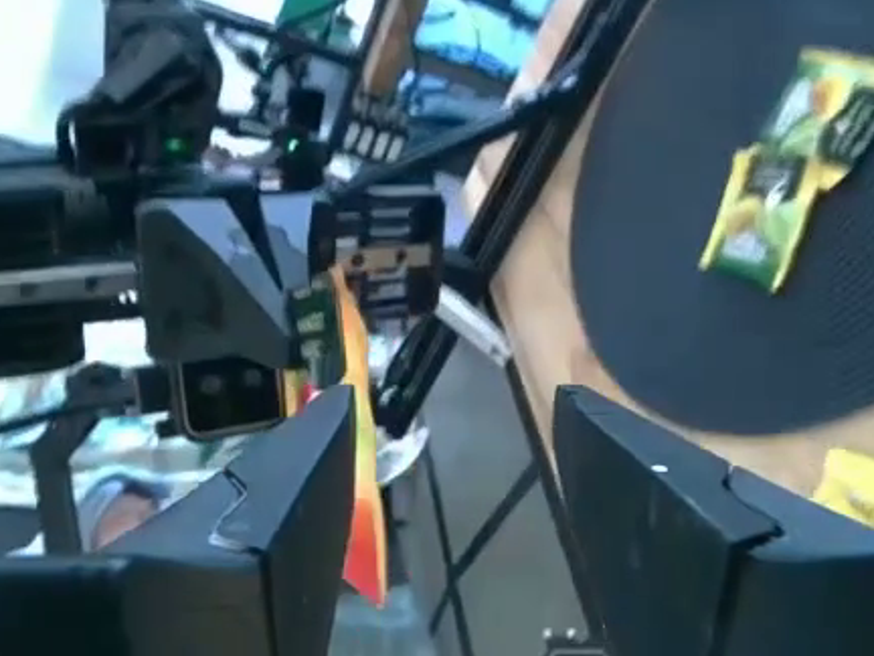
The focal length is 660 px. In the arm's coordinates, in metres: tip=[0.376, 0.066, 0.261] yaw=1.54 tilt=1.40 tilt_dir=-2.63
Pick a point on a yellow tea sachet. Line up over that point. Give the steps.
Yellow tea sachet: at (769, 191)
Where the gripper would land: right of the image
Error right in the image ≈ -0.096 m
Error up in the image ≈ 0.239 m
Image right, in the arm's axes = (cos(yaw), sin(yaw)) = (cos(1.54), sin(1.54)) = (0.031, 1.000)
Image up, in the arm's axes = (-sin(yaw), cos(yaw)) = (-1.000, 0.031)
Move = error right * image right + error up * image up = -0.096 * (0.031, 1.000) + 0.239 * (-1.000, 0.031) = (-0.242, -0.089) m
Target = tip + move = (0.376, 0.066) + (-0.242, -0.089) = (0.134, -0.023) m
Distance to move = sqrt((-0.242)^2 + (-0.089)^2) = 0.258 m
Already lined up (within 0.02 m)? 0.258 >= 0.02, so no
